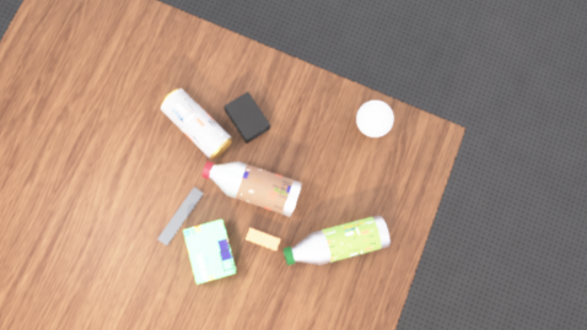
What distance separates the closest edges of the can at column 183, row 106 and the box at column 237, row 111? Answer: 20 millimeters
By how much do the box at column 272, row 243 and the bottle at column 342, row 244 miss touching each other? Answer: 10 millimeters
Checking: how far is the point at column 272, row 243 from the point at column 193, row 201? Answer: 158 millimeters
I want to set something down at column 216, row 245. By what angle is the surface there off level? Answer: 0 deg
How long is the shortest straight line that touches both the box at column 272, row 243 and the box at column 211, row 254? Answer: 30 millimeters
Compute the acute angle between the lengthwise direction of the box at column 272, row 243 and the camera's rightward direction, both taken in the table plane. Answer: 20 deg
